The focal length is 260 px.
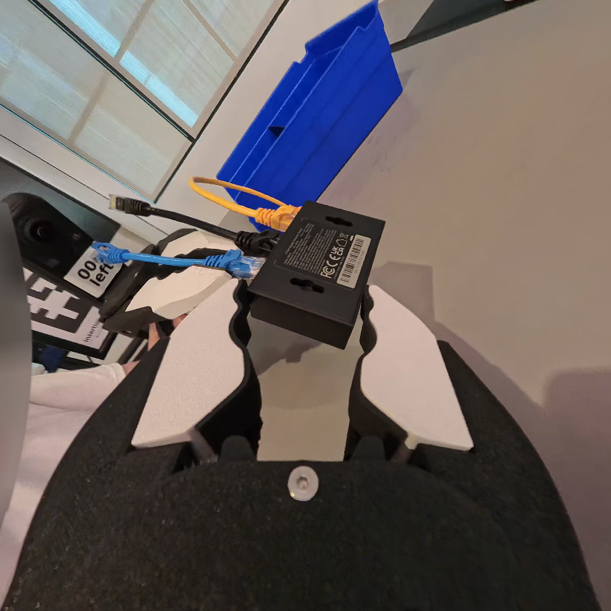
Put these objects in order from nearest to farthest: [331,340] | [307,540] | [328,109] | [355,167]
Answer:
[307,540] < [331,340] < [328,109] < [355,167]

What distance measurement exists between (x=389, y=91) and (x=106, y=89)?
2791 mm

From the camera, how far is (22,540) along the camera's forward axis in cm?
23.7

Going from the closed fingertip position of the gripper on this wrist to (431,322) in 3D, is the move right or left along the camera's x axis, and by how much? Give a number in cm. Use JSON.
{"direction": "right", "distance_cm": 9.9}

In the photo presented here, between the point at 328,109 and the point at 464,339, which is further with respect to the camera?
the point at 328,109

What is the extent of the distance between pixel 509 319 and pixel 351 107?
0.337 meters

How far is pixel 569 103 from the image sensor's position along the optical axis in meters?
0.199

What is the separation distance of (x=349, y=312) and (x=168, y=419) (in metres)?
0.079

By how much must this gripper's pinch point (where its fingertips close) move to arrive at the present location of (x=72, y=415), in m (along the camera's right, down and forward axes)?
(-0.309, 0.156, 0.198)

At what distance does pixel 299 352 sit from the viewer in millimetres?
285

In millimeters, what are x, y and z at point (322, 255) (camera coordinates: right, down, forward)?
(9, -26, 133)

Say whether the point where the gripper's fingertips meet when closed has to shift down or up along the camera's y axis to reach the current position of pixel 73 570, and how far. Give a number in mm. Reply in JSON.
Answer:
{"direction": "down", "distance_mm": 50}

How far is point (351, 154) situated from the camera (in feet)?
1.263

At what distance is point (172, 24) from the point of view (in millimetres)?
2011

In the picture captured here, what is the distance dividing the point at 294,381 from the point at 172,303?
0.159m

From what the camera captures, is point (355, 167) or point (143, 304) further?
point (355, 167)

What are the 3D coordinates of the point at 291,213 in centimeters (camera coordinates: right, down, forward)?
(-0.9, -5.8, 16.1)

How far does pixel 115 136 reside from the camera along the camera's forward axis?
2.199 metres

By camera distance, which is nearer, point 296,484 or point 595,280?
point 296,484

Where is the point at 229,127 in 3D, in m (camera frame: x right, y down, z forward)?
(-0.717, -1.685, 2.431)

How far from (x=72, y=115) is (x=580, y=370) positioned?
3.171 m

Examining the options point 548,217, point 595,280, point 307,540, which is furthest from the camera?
point 548,217

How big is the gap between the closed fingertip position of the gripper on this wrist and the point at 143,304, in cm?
10.9

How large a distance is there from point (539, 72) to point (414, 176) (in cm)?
12.3

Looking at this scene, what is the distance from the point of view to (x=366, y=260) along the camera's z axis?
13.4 centimetres

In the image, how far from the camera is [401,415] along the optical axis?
0.214ft

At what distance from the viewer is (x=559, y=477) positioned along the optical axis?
0.125 m
